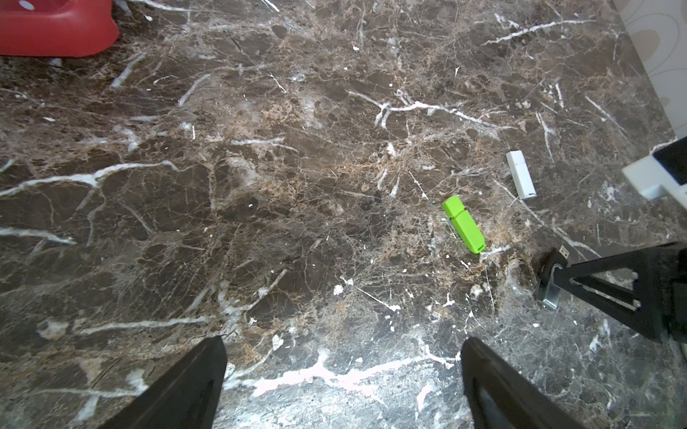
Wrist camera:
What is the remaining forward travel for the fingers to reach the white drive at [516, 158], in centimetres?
About 22.6 cm.
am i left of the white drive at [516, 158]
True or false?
True.
